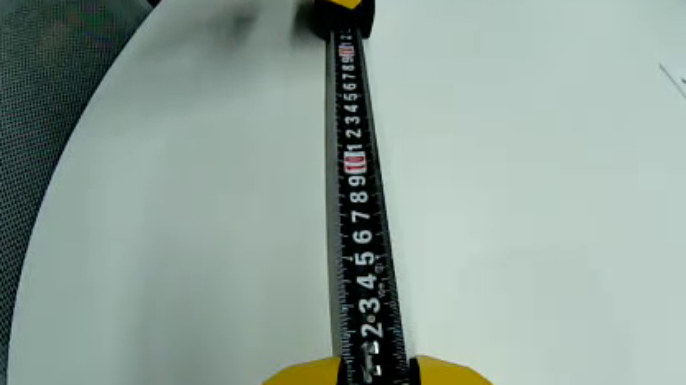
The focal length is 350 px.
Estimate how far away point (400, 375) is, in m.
0.109
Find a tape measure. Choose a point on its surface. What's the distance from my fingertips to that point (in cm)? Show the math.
Where the fingertips would meet: pixel (390, 345), depth ≈ 12.5 cm
Tape measure: pixel (372, 352), depth ≈ 11.4 cm
Ahead = object depth − fingertip depth = 11.4 − 12.5 = -1.1 cm
Right of the fingertips ≈ -0.7 cm
Down from the fingertips ≈ -0.3 cm
Total distance = √(ahead² + right² + down²) = √((-1.1)² + (-0.7)² + (-0.3)²) = 1.3 cm
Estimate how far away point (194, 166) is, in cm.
18.3
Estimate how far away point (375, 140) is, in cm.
18.6
